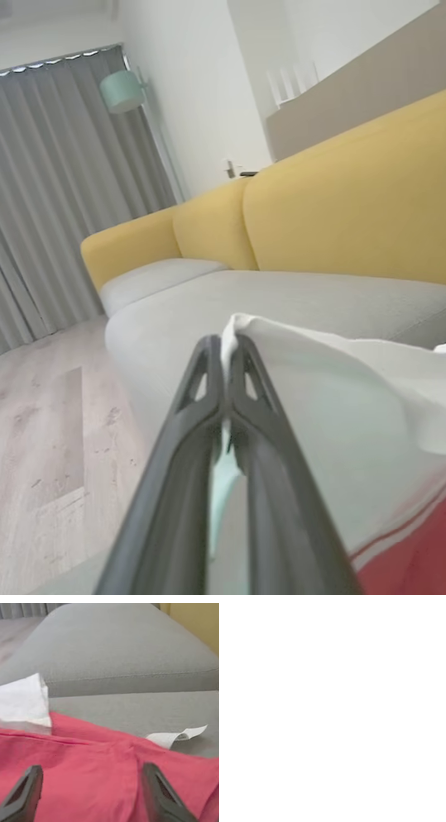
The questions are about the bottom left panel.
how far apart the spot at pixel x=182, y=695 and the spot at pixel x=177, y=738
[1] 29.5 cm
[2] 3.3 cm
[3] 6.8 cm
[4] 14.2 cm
4
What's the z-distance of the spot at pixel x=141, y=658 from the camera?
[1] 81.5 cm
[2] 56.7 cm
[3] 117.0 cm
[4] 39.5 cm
2
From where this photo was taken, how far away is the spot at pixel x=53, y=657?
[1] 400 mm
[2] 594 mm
2
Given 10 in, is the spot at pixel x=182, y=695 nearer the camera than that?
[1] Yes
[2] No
2
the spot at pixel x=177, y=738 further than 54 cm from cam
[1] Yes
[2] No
2
